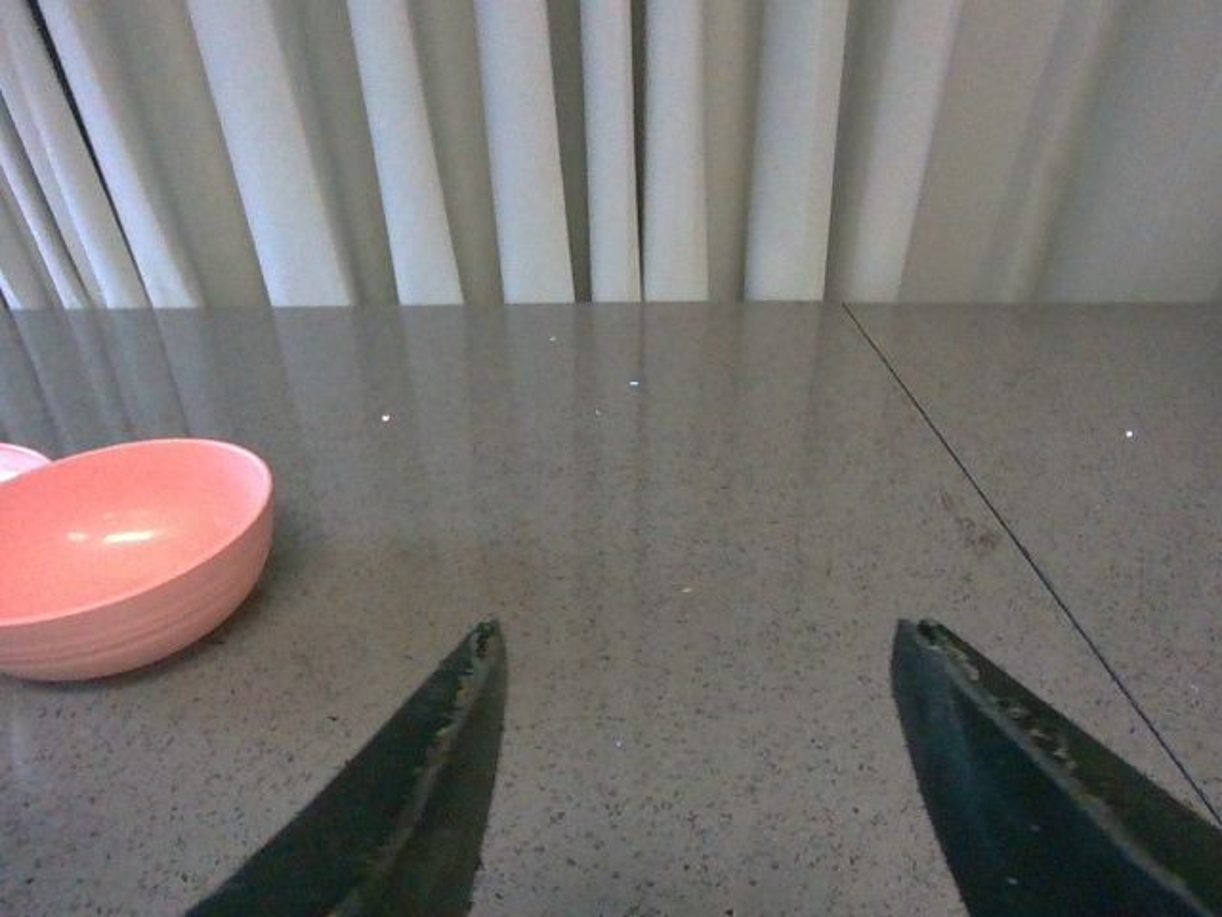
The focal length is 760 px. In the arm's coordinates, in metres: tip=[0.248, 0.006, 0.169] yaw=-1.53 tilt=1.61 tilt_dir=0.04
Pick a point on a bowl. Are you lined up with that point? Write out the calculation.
Bowl: pixel (117, 554)
Going straight down, the gripper lands: below the image
Offset right in the image ≈ -0.241 m
Offset up in the image ≈ 0.210 m
Image right, in the arm's axes = (cos(yaw), sin(yaw)) = (cos(-1.53), sin(-1.53)) = (0.041, -0.999)
Image up, in the arm's axes = (-sin(yaw), cos(yaw)) = (0.999, 0.041)
Move = offset right * image right + offset up * image up = -0.241 * (0.041, -0.999) + 0.210 * (0.999, 0.041) = (0.200, 0.249) m
Target = tip + move = (0.248, 0.006) + (0.200, 0.249) = (0.448, 0.255) m
Length of the move = sqrt(0.200^2 + 0.249^2) = 0.319 m
Lined up (within 0.02 m)? 0.319 >= 0.02, so no
